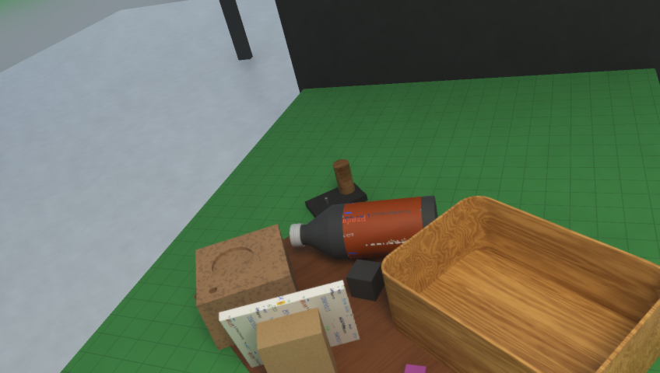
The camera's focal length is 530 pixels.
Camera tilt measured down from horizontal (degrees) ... 32
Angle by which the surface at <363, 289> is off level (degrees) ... 90
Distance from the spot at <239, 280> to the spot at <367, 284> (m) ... 0.142
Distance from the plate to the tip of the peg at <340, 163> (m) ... 0.047
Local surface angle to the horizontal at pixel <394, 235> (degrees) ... 66
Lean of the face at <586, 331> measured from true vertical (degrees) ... 90
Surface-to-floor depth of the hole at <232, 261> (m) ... 0.004
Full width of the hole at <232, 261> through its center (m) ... 0.050
